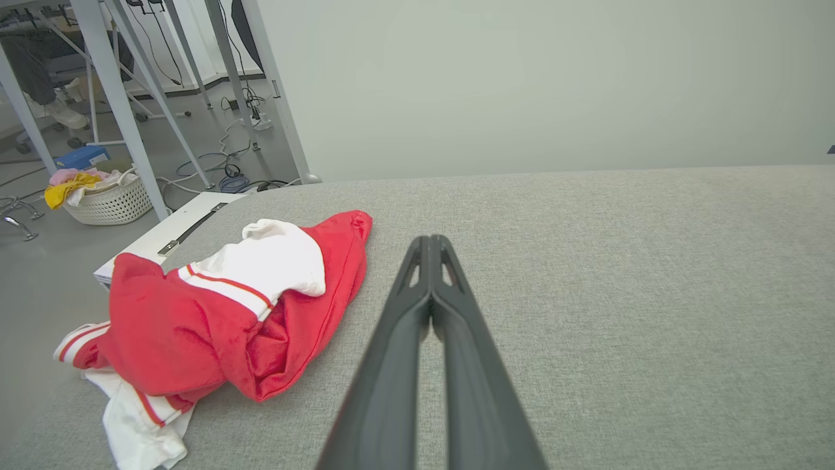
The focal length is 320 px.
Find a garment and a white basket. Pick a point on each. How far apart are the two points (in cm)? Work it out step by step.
Garment: pixel (230, 320), depth ≈ 20.0 cm
White basket: pixel (111, 206), depth ≈ 105.0 cm
Offset in the image plane ≈ 92.9 cm
Depth offset = 105.0 − 20.0 = 85.0 cm
Total distance = √(offset in the image plane² + depth offset²) = √(92.9² + 85.0²) = 125.9 cm
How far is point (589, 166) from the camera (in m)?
0.68
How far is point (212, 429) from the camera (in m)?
0.21
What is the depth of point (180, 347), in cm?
18.9
